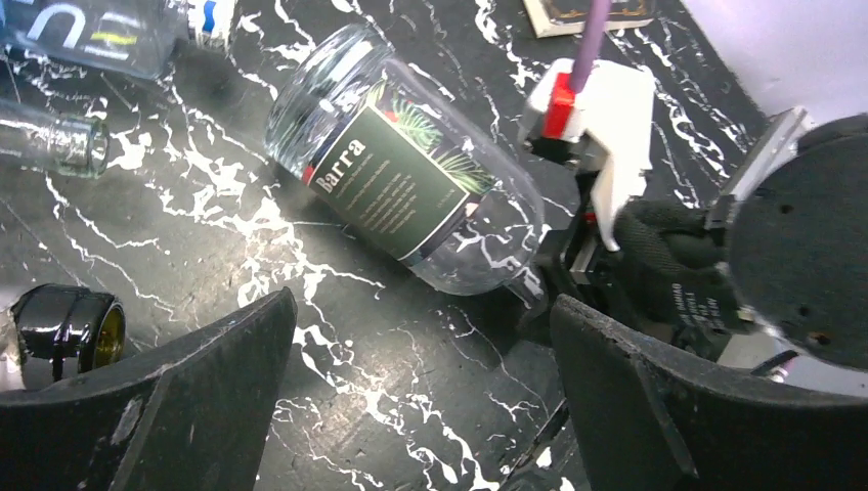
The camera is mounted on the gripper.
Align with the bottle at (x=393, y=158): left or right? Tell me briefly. Relative to the end effector, the bottle at (x=393, y=158) falls on the left.
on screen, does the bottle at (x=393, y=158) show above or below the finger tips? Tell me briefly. The bottle at (x=393, y=158) appears above the finger tips in the picture.
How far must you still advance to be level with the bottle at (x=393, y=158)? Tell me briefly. The approach-axis offset between the TCP and the bottle at (x=393, y=158) is 93 mm.
